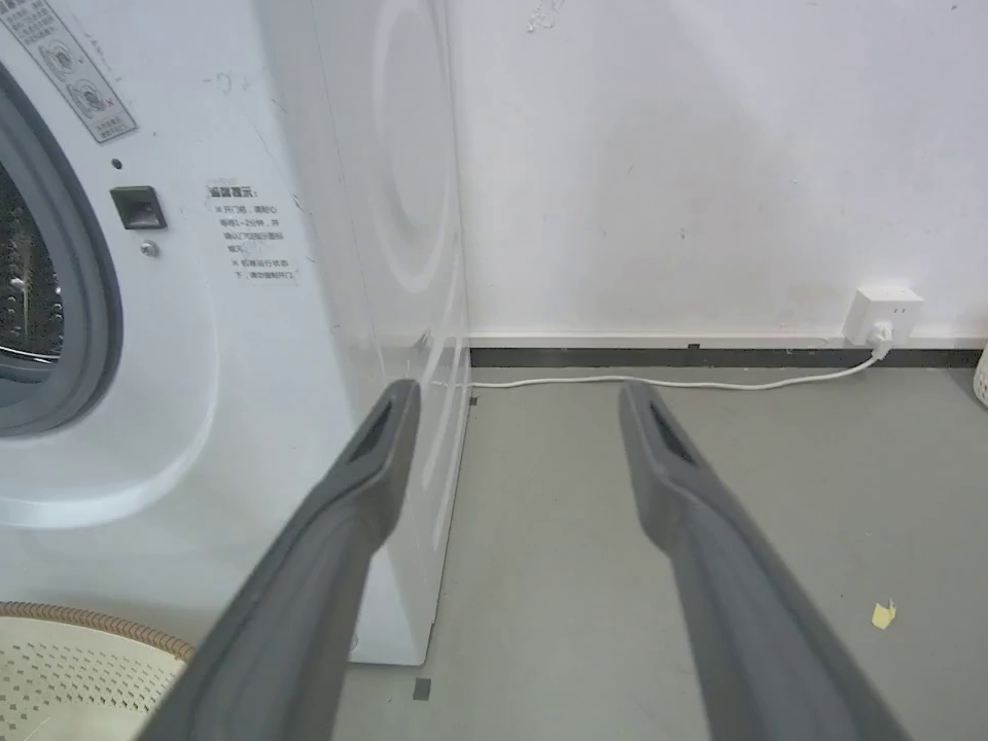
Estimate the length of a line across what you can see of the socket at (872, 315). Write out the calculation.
Physical size: about 10.9 cm
Opposite edges: (848, 315), (918, 317)
Size in pixels = sqrt((918 - 848)^2 + (317 - 315)^2) = 70 px
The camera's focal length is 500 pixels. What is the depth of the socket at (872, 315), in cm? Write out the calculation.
Depth = focal length * physical size / size in pixels = 500 * 10.9 / 70 = 77.9 cm
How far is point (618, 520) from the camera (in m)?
0.669
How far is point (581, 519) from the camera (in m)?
0.675
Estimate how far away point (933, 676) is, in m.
0.490
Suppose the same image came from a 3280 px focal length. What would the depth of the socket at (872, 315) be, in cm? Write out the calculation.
Depth = focal length * physical size / size in pixels = 3280 * 10.9 / 70 = 510.7 cm
